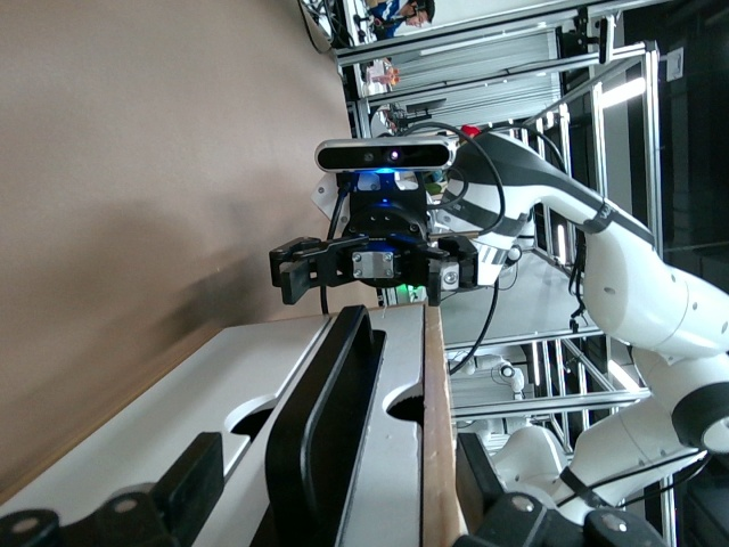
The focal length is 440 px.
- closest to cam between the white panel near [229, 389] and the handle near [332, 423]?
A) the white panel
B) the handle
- B
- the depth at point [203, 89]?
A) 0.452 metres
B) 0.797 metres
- A
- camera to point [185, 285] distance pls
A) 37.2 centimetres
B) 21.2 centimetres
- A
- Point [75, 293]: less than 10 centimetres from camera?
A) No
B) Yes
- A
